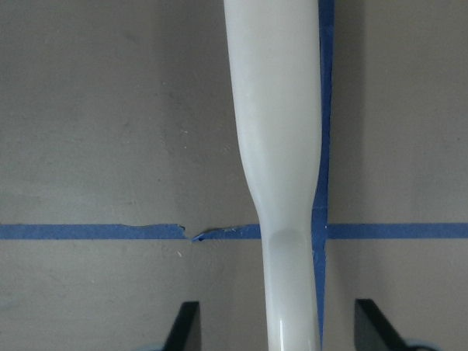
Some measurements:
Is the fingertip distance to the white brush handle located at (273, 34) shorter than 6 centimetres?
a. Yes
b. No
b
